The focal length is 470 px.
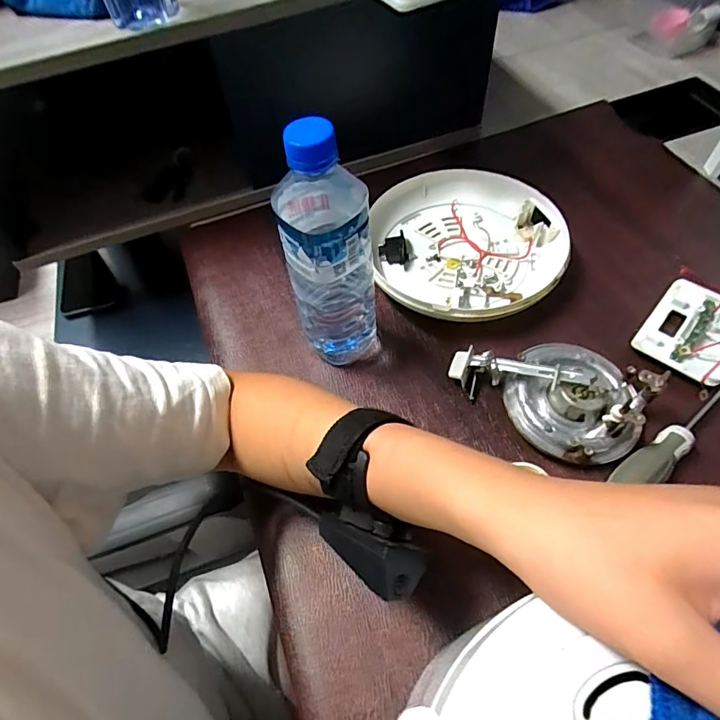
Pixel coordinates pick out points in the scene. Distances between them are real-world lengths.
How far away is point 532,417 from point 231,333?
296mm

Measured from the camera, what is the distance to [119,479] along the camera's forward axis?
0.275 meters

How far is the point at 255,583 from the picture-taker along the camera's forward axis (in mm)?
545

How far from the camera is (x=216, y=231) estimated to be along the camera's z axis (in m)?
0.569

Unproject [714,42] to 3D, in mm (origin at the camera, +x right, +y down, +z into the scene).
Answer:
(539, -483, 751)

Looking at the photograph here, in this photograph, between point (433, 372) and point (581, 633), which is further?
point (433, 372)

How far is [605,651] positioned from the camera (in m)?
0.174

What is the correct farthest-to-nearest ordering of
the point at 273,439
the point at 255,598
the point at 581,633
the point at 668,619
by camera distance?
1. the point at 255,598
2. the point at 273,439
3. the point at 581,633
4. the point at 668,619

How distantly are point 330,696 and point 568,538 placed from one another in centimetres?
22.9

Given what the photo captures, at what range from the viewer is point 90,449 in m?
0.245

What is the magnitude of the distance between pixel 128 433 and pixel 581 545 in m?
0.230

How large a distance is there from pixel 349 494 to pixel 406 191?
0.404 m

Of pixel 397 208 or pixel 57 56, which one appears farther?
pixel 397 208

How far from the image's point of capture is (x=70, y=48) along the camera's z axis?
0.384 metres

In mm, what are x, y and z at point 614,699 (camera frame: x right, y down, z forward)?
(88, 117, 166)

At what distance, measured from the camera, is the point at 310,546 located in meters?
0.361

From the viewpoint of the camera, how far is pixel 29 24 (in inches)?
17.02

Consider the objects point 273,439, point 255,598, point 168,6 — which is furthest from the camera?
point 255,598

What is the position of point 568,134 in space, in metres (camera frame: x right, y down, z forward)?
(0.277, -0.302, 0.648)

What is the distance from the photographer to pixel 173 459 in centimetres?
29.0

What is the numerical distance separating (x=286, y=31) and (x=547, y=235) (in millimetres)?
342

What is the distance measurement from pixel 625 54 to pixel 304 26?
542 millimetres
